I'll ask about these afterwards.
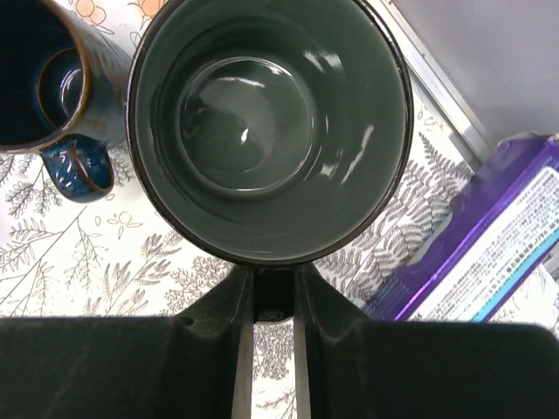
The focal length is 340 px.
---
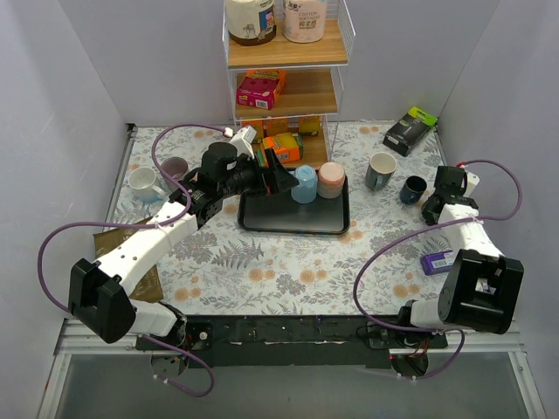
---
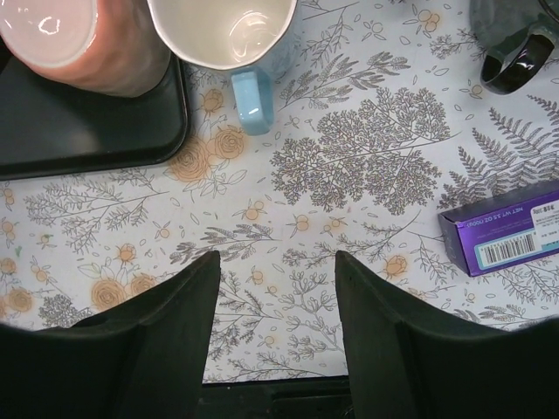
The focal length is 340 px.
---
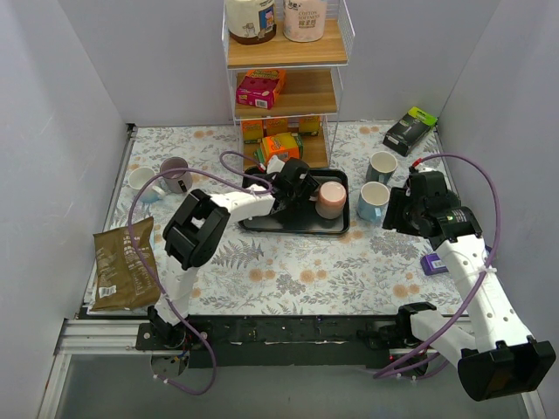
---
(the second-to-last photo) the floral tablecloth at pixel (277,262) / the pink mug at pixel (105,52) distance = 8.5in
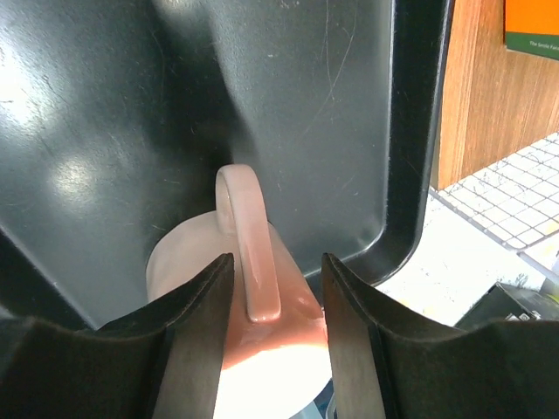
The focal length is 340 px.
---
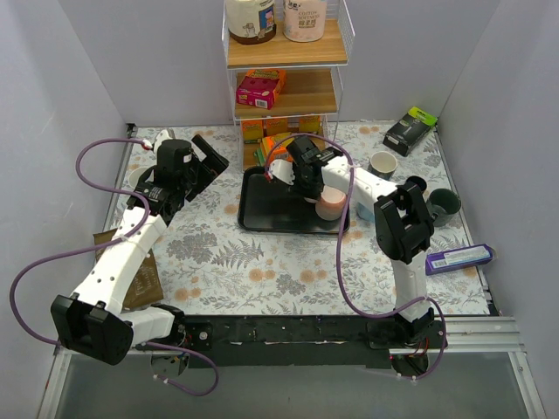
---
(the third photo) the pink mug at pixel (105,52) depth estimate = 8.7in
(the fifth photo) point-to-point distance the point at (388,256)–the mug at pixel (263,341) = 6.1in
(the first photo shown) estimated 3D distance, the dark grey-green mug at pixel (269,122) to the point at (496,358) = 5.0in
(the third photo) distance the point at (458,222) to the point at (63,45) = 11.7in
